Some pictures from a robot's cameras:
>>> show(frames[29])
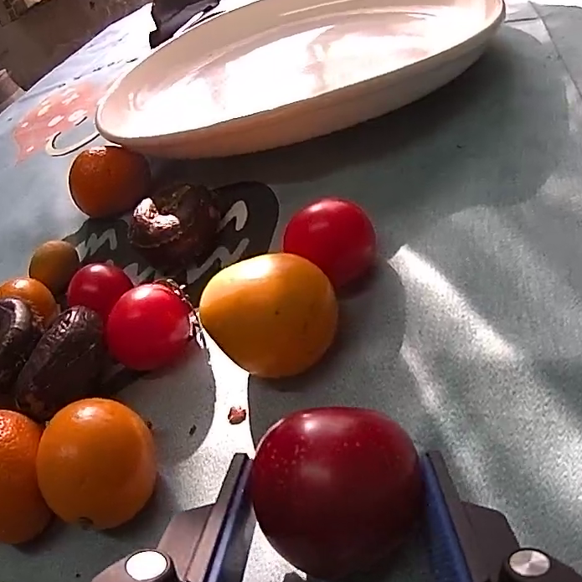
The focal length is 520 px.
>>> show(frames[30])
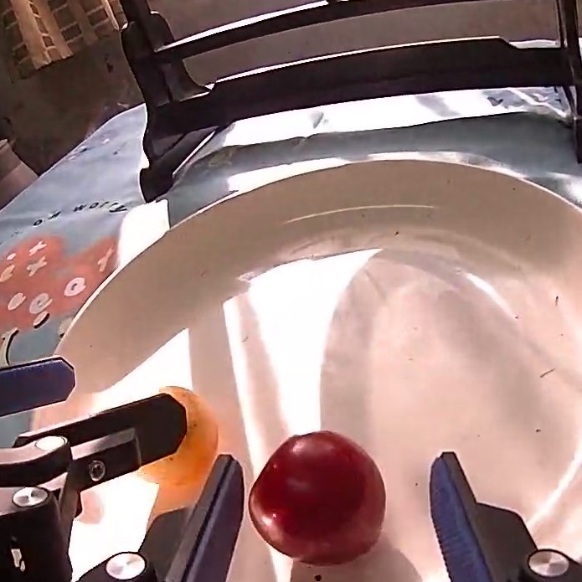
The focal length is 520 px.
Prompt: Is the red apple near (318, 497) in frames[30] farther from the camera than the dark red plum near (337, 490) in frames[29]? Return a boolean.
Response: True

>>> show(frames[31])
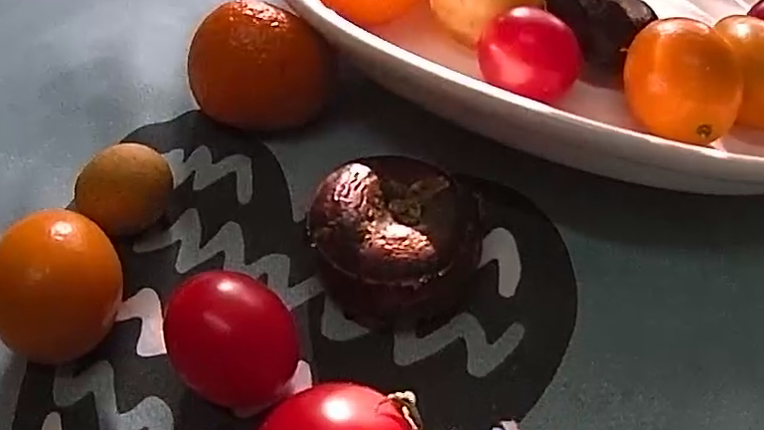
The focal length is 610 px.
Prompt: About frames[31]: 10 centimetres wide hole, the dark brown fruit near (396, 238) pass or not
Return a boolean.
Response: True

